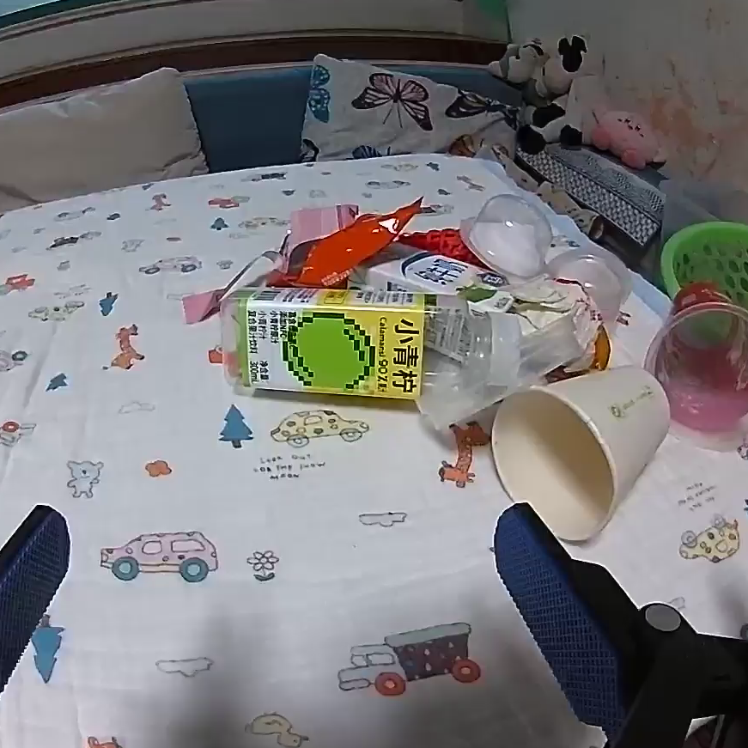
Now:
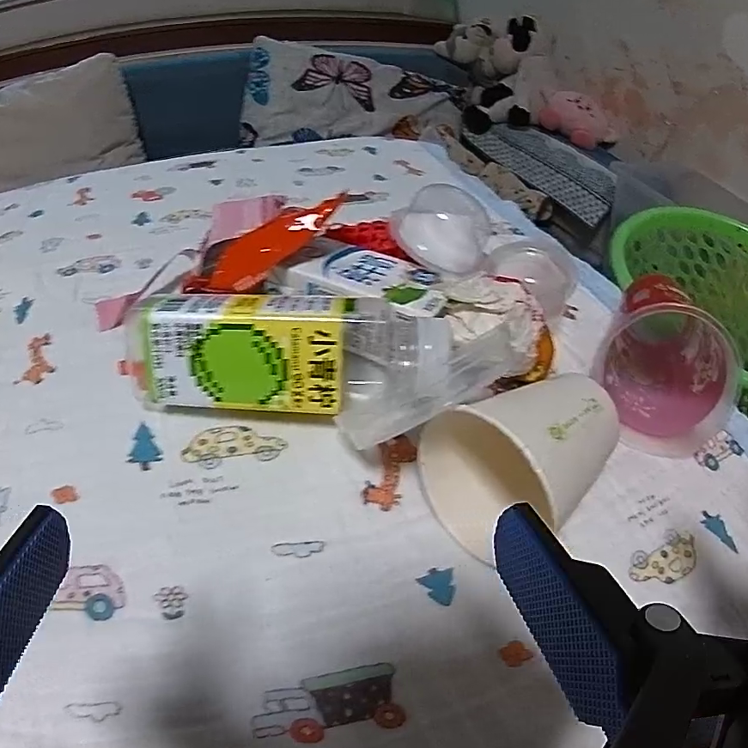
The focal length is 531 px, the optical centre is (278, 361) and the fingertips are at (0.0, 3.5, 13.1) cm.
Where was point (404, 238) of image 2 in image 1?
[475, 243]
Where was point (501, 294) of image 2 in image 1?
[563, 294]
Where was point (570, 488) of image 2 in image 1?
[629, 467]
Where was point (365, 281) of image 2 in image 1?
[440, 281]
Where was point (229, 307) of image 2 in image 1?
[321, 298]
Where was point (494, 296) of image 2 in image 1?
[557, 296]
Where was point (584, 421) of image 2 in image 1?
[640, 405]
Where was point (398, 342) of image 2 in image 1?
[473, 335]
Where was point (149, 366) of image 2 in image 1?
[244, 351]
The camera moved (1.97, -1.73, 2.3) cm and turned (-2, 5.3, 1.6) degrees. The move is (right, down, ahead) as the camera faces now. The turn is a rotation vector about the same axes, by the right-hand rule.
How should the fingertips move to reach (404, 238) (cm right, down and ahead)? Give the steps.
Same point in image 1: (475, 243)
Lens distortion: too large to triangulate
Depth ≈ 31.8 cm
Right of the camera ≈ 7.9 cm
Down from the camera ≈ -7.7 cm
From the fingertips = (right, down, depth) - fingertips = (7.9, -7.7, 31.8) - (0.0, 3.5, 13.1) = (7.9, -11.2, 18.7) cm
Is that point where the fingertips would close? no
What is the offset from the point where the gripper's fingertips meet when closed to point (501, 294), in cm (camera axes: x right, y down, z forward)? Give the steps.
Same point in image 1: (563, 294)
Lens distortion: too large to triangulate
Depth ≈ 26.6 cm
Right of the camera ≈ 12.0 cm
Down from the camera ≈ -3.6 cm
From the fingertips = (right, down, depth) - fingertips = (12.0, -3.6, 26.6) - (0.0, 3.5, 13.1) = (12.0, -7.1, 13.5) cm
Is that point where the fingertips would close? no
